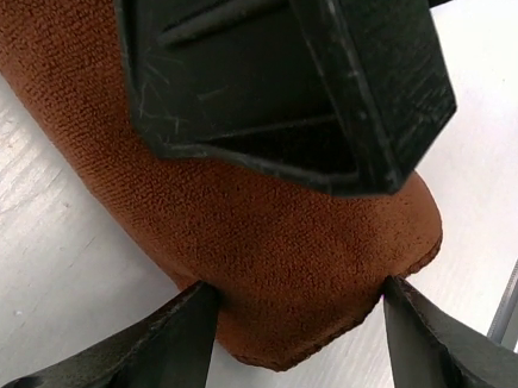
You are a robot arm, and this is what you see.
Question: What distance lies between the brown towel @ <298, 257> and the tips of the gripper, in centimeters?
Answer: approx 2cm

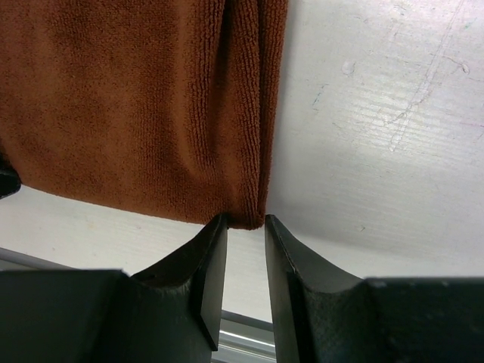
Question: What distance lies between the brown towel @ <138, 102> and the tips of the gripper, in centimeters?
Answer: approx 8cm

